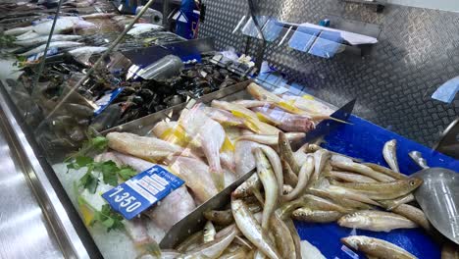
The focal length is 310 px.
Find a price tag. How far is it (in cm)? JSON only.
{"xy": [142, 191], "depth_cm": 63.7}
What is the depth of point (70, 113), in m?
0.809
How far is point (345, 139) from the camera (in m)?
1.019
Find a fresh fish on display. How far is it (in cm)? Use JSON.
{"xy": [383, 188], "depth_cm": 78.4}
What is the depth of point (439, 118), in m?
0.990
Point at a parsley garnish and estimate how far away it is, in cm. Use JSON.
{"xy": [100, 168], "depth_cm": 70.9}
